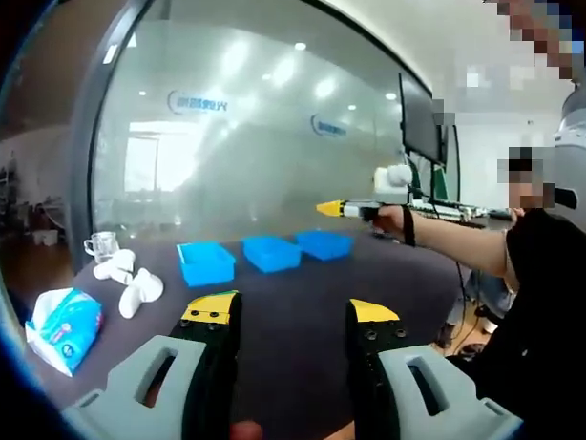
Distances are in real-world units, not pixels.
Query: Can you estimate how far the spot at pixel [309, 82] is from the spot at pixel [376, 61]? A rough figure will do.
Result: 82 centimeters
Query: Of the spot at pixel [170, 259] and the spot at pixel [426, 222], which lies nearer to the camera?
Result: The spot at pixel [426, 222]
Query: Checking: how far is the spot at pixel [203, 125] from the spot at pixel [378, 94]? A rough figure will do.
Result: 119 centimeters
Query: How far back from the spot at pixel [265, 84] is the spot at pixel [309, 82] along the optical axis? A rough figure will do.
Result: 11 centimeters
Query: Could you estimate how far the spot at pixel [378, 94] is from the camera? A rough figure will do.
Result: 114 centimeters
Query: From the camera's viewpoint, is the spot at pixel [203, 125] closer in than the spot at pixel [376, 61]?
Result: Yes
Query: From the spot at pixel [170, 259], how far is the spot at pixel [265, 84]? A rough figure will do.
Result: 77 centimeters
